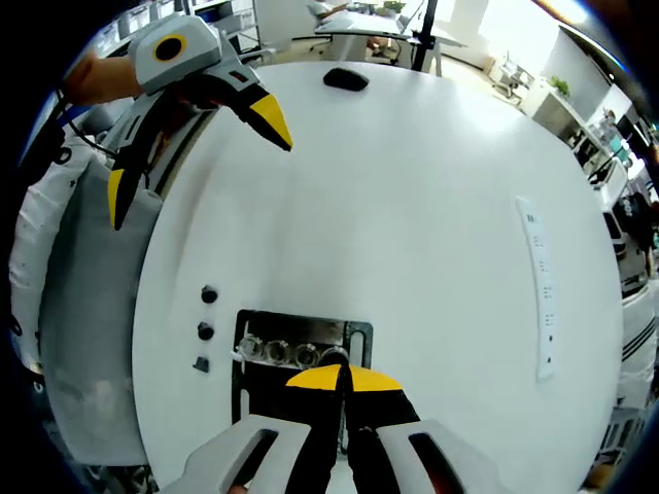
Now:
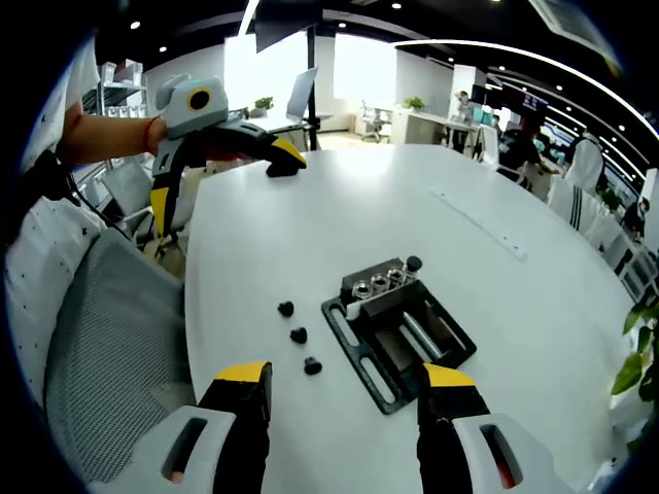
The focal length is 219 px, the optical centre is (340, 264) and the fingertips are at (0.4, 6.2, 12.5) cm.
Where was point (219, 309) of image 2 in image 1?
[165, 258]
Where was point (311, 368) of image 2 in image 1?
[201, 364]
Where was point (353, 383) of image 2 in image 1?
[227, 400]
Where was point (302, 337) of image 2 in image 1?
[206, 334]
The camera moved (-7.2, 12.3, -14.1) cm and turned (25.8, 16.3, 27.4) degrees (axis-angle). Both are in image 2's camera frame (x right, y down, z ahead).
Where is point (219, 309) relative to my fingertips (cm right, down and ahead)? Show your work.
Match in image 1: (165, 258)
Lens distortion: too large to triangulate
Depth ≈ 25.4 cm
Right of the camera ≈ -15.9 cm
Down from the camera ≈ 5.9 cm
Offset = (right, down, depth) - fingertips = (-15.9, 5.9, 25.4) - (0.4, 6.2, 12.5) = (-16.3, -0.3, 12.9) cm
Would closing now pinch that exact spot? no
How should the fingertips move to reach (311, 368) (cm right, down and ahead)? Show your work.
Match in image 1: (201, 364)
Lens distortion: too large to triangulate
Depth ≈ 19.8 cm
Right of the camera ≈ -2.9 cm
Down from the camera ≈ 10.3 cm
Offset = (right, down, depth) - fingertips = (-2.9, 10.3, 19.8) - (0.4, 6.2, 12.5) = (-3.3, 4.1, 7.3) cm
Would closing now pinch that exact spot? no
